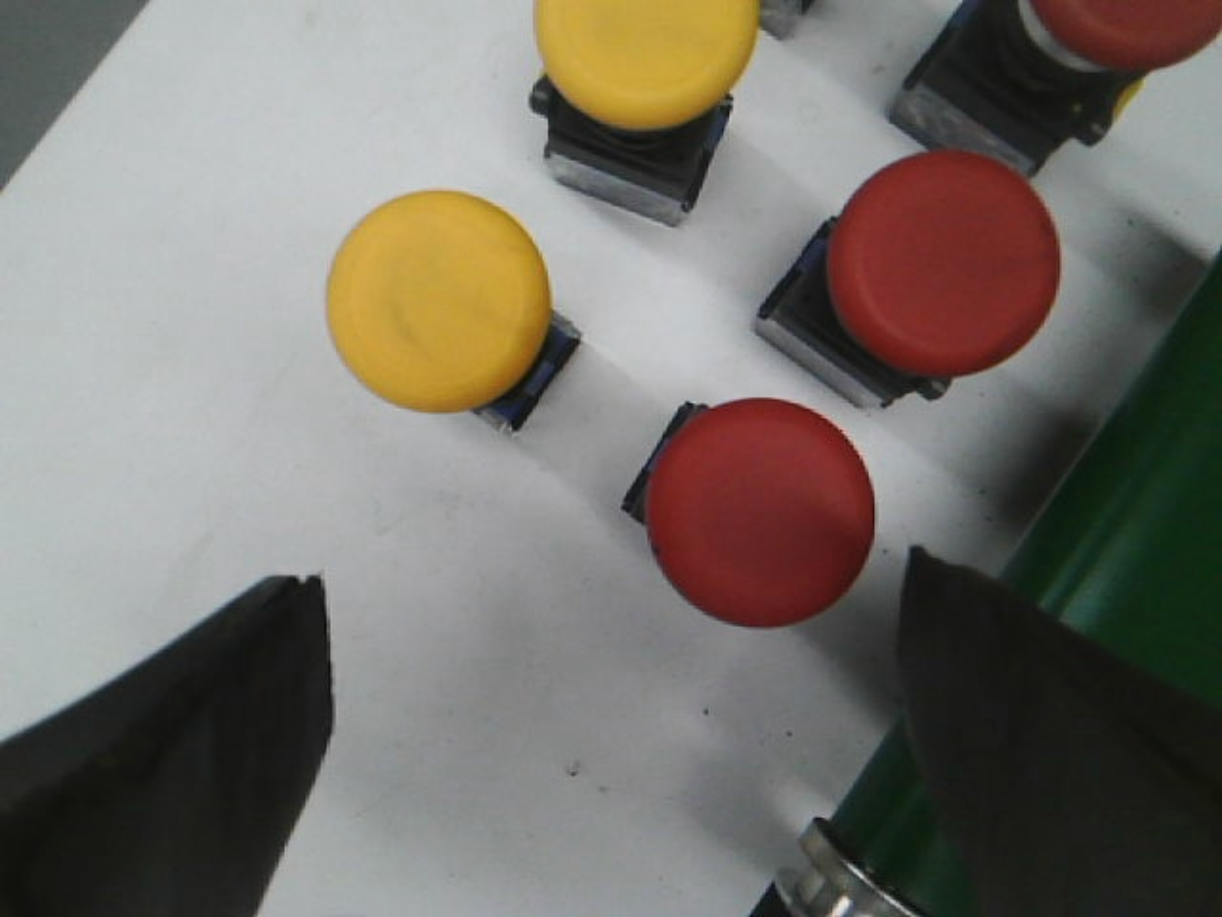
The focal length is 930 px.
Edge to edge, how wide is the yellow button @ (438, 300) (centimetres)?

3.8 centimetres, roughly.

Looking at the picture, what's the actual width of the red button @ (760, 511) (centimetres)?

Something like 3.9 centimetres.

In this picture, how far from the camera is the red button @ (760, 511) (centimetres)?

15.4 centimetres from the camera.

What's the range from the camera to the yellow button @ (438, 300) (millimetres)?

Somewhere near 157 millimetres.

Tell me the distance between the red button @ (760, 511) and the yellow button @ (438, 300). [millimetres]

Somewhere around 64 millimetres.

